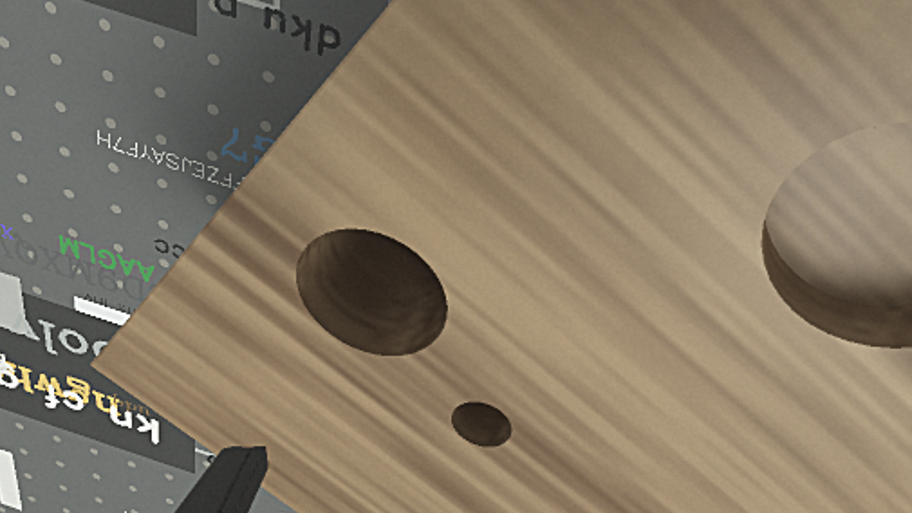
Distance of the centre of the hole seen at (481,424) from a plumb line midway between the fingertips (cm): 3.7 centimetres
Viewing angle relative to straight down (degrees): 40 degrees
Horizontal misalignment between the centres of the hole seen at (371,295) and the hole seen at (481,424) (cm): 3.6 centimetres
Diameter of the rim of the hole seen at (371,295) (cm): 3.0 centimetres
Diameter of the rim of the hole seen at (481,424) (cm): 1.3 centimetres
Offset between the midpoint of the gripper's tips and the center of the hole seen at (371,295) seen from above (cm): 4.8 centimetres
